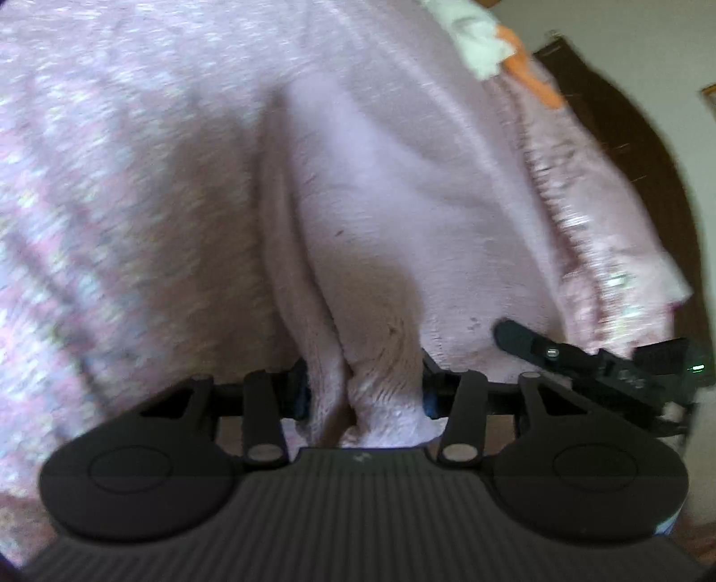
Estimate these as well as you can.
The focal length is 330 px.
The picture puts the surface at x=532, y=186 at a depth of 30 inches.
The 3D distance between the surface at x=296, y=22 and the surface at x=409, y=456 comes to 14 inches.
The 3D distance between the surface at x=272, y=484 and the surface at x=547, y=55 comes to 96 inches.
The camera's distance to the surface at x=547, y=55 comes out to 61 inches.
Measured point to point, the surface at x=532, y=186 and the surface at x=623, y=330 are 17 inches apart.
Along the camera's viewing axis, the surface at x=623, y=330 is 24 inches out.
The z-distance from the camera to the surface at x=296, y=22 is 10 inches.
Relative to the camera, the surface at x=189, y=273 sits at a depth of 5 inches.
